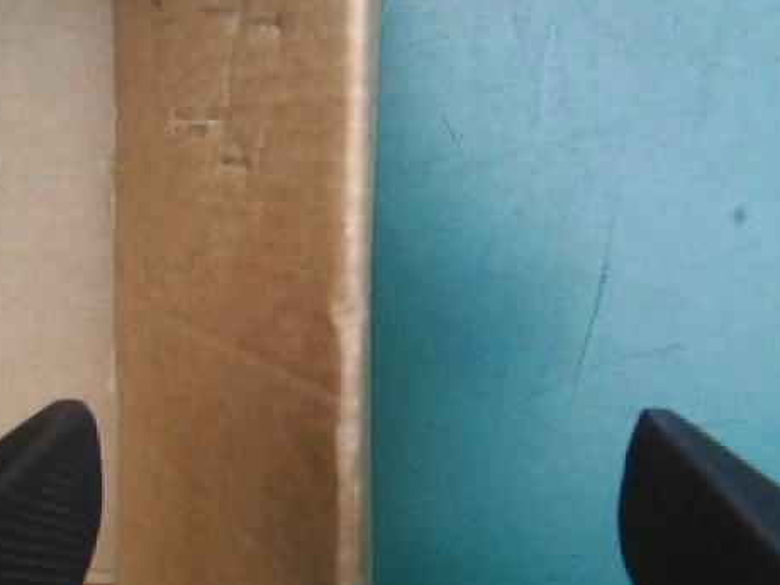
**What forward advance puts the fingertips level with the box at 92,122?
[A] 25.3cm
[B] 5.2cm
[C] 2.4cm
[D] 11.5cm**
[D] 11.5cm

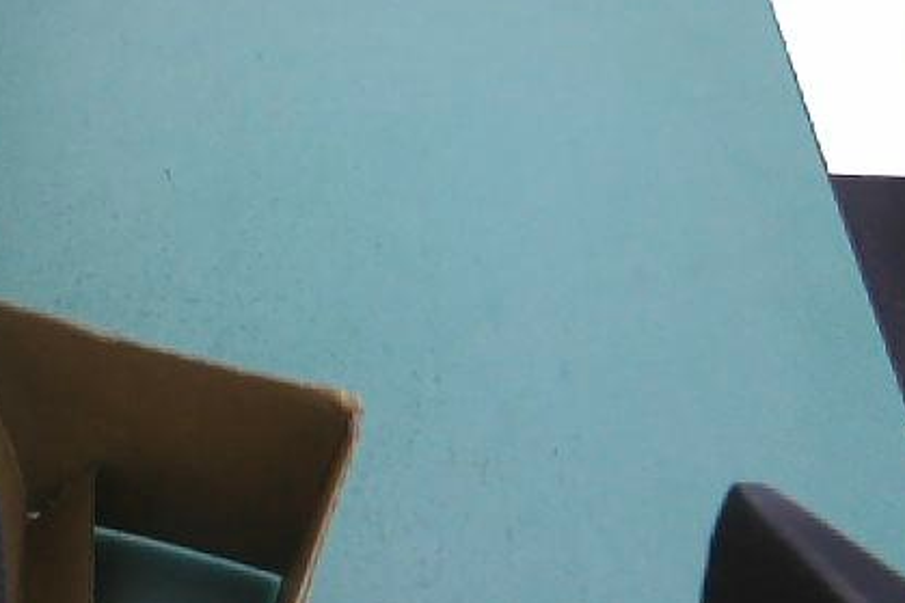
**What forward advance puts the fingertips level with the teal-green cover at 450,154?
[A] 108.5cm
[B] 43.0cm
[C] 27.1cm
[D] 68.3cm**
[B] 43.0cm

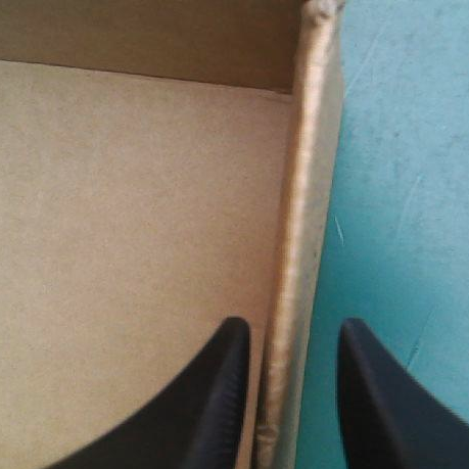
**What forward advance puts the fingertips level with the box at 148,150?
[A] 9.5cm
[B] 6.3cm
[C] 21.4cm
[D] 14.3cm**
[A] 9.5cm

